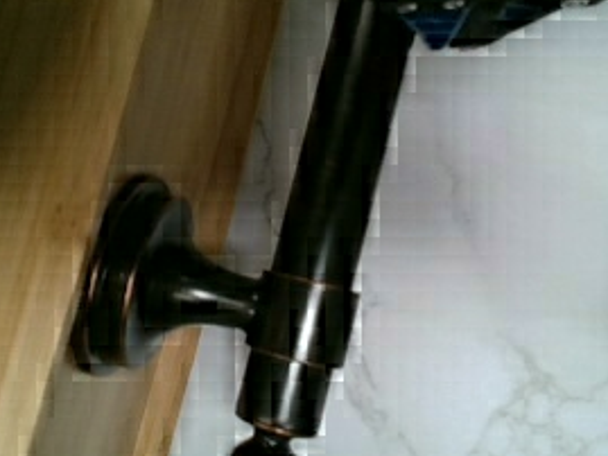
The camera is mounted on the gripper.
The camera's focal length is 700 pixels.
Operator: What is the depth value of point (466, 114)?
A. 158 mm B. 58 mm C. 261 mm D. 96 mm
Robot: C. 261 mm
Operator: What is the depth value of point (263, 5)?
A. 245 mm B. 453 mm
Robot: A. 245 mm
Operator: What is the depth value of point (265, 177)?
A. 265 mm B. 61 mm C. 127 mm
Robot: A. 265 mm
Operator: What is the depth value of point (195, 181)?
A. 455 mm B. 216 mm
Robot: B. 216 mm
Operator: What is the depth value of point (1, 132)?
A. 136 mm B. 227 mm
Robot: A. 136 mm
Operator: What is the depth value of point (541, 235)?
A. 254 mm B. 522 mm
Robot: A. 254 mm
